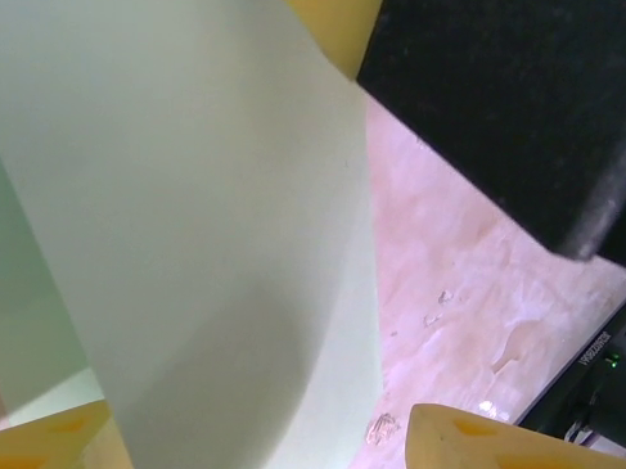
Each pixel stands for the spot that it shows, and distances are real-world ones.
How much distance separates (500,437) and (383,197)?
3.48 inches

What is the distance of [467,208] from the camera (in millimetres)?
193

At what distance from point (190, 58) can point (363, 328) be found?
105 mm

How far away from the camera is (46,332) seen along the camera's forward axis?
93 mm

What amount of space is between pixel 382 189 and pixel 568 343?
0.266m

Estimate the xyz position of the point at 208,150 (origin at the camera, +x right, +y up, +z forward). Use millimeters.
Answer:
(-22, 17, 103)

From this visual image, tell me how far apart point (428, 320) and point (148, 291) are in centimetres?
12.8

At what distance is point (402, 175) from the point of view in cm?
15.8

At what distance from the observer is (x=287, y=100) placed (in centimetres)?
11.6

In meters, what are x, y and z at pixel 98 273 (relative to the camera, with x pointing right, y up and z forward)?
(-0.041, -0.007, 0.093)

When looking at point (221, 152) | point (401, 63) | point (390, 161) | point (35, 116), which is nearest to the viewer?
point (401, 63)

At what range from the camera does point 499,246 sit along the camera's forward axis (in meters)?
0.224

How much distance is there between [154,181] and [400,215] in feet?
0.294

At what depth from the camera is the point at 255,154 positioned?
4.45 inches

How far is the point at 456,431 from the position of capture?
0.079 metres

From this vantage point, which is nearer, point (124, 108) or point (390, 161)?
point (124, 108)

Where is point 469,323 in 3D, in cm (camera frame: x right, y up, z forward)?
(6.9, -3.9, 22.9)

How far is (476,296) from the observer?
0.224 meters

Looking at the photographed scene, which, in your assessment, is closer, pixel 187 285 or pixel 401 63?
pixel 401 63

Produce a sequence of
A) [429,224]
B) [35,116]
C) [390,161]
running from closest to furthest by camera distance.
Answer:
[35,116]
[390,161]
[429,224]

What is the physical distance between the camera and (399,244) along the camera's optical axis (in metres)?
0.169

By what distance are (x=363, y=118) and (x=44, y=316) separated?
0.093 meters
